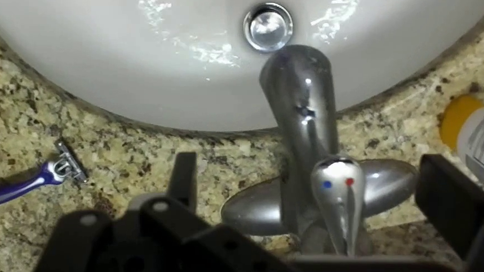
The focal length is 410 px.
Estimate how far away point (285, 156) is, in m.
0.329
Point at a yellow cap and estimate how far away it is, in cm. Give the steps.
Location: (464, 105)
Endpoints: (443, 142), (471, 96)
Size in the image = sqrt((471 - 443)^2 + (142 - 96)^2) = 54 px
True size ≈ 3.8 cm
Distance from the camera = focal length * true size / size in the image = 410 * 3.8 / 54 = 28.9 cm
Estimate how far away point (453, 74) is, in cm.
29.7
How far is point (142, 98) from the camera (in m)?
0.321
